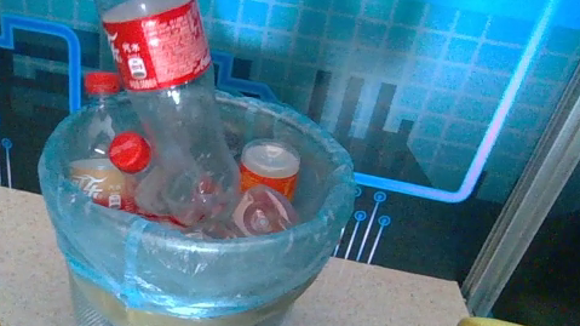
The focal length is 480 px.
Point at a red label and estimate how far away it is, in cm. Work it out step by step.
Position in the image: (159, 50)
Endpoints: (115, 60), (205, 36)
Span in the image = sqrt((205 - 115)^2 + (60 - 36)^2) = 93 px
Actual span ≈ 5.9 cm
Depth = focal length * actual span / span in the image = 480 * 5.9 / 93 = 30.5 cm
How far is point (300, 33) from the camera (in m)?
0.612
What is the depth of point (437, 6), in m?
0.568
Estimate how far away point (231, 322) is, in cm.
36.0
